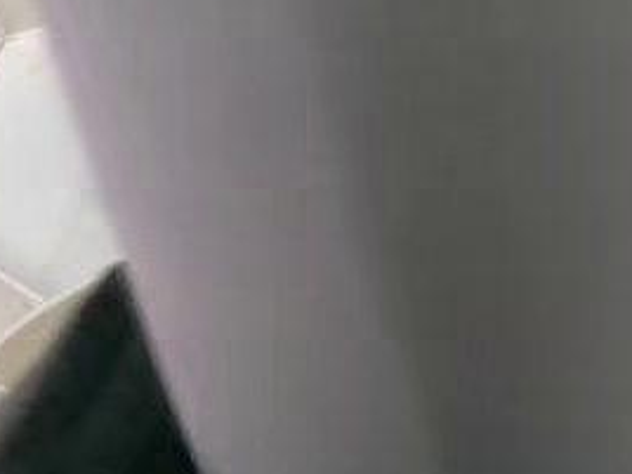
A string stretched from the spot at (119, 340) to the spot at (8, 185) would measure 7.7 inches.
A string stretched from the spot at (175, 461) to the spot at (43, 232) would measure 7.0 inches.
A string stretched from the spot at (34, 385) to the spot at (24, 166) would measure 7.9 inches.
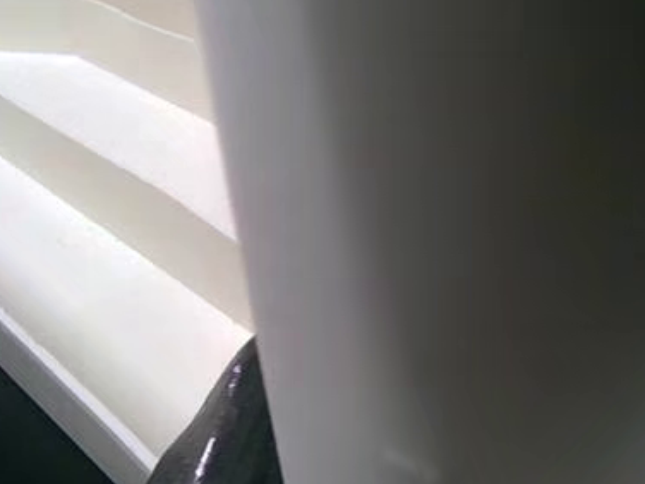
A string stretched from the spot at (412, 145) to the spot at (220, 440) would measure 1.4 inches.
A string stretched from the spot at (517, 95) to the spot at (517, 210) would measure 0.3 inches.
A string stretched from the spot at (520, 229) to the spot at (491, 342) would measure 0.4 inches.
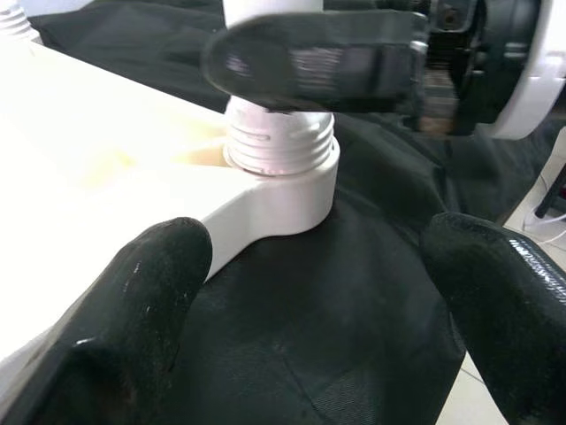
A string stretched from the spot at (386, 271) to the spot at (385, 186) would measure 2.3 inches.
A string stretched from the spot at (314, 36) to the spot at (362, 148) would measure 5.2 inches.
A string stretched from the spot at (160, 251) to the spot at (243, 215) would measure 3.1 inches.
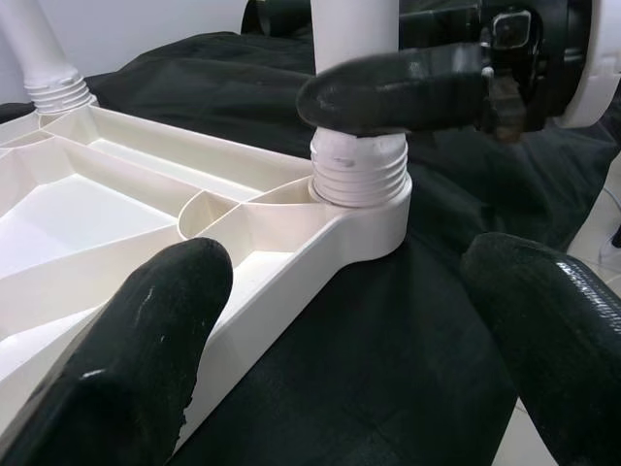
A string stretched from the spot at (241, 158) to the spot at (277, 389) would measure 5.9 inches.
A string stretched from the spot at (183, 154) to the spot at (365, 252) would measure 6.4 inches.
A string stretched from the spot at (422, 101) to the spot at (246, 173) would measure 5.8 inches.
